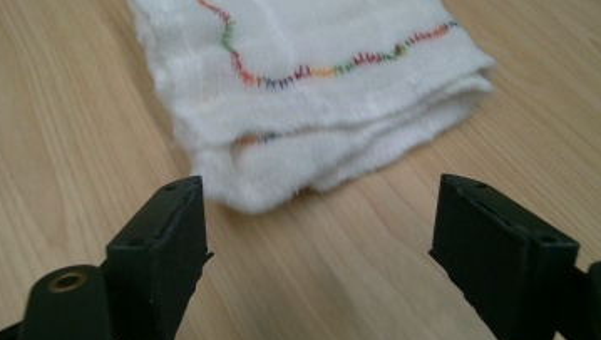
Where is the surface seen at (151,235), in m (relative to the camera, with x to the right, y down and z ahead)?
(-0.028, 0.012, 0.067)

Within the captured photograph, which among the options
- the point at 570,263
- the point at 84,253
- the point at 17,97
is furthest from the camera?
the point at 17,97

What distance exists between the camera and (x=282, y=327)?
0.409 ft

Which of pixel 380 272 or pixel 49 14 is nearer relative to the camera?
pixel 380 272

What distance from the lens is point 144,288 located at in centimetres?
6.4

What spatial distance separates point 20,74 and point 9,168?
1.83 inches

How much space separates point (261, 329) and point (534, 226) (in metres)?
0.090

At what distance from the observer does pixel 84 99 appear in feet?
0.501

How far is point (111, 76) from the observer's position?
0.160m

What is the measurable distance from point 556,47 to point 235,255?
0.218 m

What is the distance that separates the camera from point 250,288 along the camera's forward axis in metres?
0.129

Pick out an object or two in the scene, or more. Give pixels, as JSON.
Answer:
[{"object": "cloth", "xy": [303, 81]}]

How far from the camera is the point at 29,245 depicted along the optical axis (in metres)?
0.123

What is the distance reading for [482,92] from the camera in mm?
185

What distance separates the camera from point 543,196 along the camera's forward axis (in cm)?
16.7

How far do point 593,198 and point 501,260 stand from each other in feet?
0.446

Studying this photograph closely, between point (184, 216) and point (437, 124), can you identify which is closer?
point (184, 216)

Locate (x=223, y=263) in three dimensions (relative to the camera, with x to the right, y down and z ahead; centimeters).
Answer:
(-2.8, 3.4, 13.1)
